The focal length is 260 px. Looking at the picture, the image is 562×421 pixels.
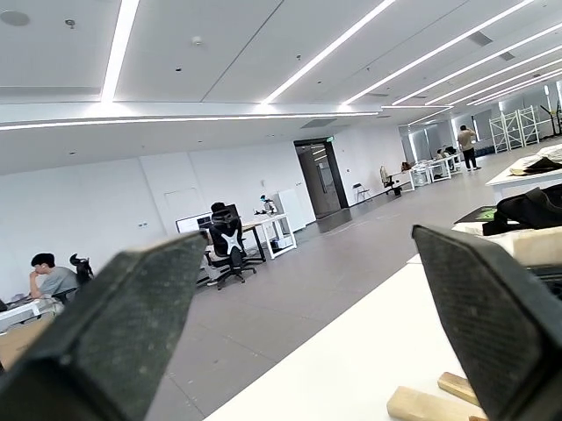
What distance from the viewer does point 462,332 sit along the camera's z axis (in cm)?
7.0

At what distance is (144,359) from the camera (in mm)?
60

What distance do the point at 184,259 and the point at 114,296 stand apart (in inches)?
1.01

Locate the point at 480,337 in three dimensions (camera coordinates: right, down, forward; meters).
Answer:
(0.045, 0.027, 0.063)

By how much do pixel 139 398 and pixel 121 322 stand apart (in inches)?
0.74

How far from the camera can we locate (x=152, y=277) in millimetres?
64

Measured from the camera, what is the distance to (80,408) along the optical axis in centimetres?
4.8

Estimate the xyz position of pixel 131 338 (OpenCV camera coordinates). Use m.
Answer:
(-0.034, 0.025, 0.057)

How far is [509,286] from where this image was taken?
2.13 inches

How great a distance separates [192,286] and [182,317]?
0.010m

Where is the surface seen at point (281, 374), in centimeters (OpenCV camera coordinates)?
(-1.7, 25.6, 45.2)

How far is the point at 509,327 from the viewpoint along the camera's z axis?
53 millimetres

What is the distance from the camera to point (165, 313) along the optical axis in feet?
0.222

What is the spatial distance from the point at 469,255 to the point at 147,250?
0.079 m

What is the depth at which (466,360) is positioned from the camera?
2.71 inches

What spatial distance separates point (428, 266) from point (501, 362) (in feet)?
0.113

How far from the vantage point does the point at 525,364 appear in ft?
0.163
